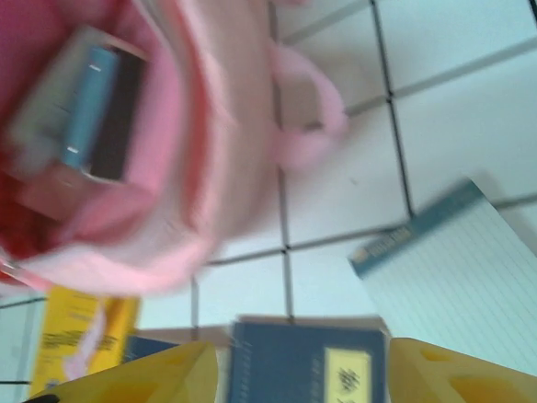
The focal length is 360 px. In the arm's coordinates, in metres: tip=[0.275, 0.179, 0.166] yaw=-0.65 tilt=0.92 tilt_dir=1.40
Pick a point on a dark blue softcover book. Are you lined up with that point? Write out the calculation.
Dark blue softcover book: pixel (307, 395)
Where the gripper would land if lowered vertically: (435, 348)
Offset right in the picture ≈ -0.085 m
Offset up in the picture ≈ -0.029 m
Picture right, in the arm's axes = (cos(yaw), sin(yaw)) = (cos(-0.65), sin(-0.65)) = (0.796, -0.605)
Picture up, in the arm's axes = (-sin(yaw), cos(yaw)) = (0.605, 0.796)
Move = offset right × picture right + offset up × picture up = -0.085 × (0.796, -0.605) + (-0.029) × (0.605, 0.796) = (-0.085, 0.028) m
Goal = tip + move = (0.275, 0.179) + (-0.085, 0.028) = (0.190, 0.207) m
Length of the move = √((-0.085)² + 0.028²) = 0.089 m
Lined up (within 0.02 m)? 0.089 ≥ 0.02, so no
